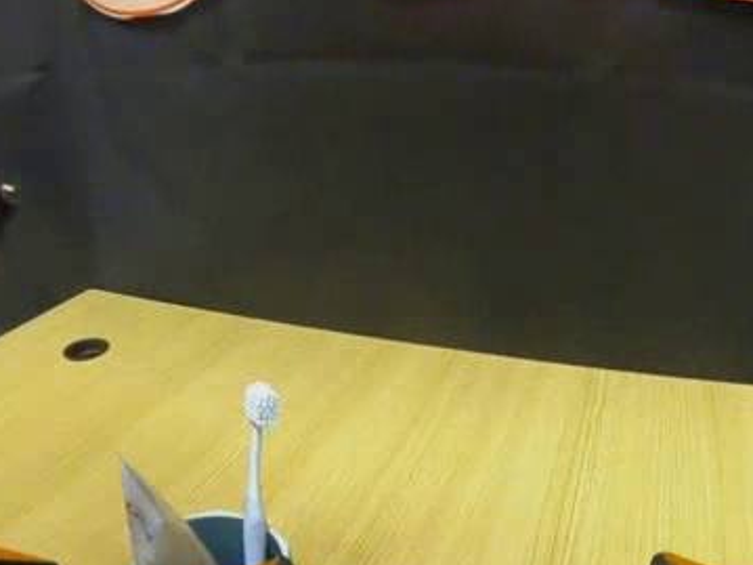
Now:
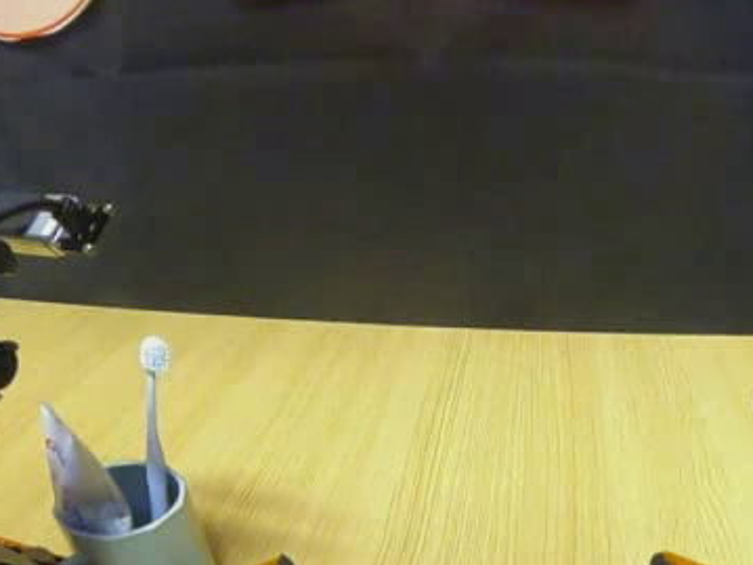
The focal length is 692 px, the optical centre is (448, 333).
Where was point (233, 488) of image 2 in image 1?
[342, 539]
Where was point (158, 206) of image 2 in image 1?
[278, 209]
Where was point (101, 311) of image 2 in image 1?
[202, 315]
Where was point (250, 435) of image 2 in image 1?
[364, 475]
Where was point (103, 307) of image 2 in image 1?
[205, 310]
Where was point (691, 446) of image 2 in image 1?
out of view
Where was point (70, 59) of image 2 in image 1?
[190, 43]
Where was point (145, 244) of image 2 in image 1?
[257, 249]
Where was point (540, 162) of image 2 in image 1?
[710, 194]
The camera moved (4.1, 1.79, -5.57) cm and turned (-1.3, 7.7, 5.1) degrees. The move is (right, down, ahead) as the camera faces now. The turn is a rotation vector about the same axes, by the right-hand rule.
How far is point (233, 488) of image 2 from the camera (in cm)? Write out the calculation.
In image 1: (342, 539)
Lens distortion: too large to triangulate
Depth ≈ 44.1 cm
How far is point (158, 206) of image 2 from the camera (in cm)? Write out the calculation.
In image 1: (278, 209)
Lens distortion: too large to triangulate
Depth ≈ 63.9 cm
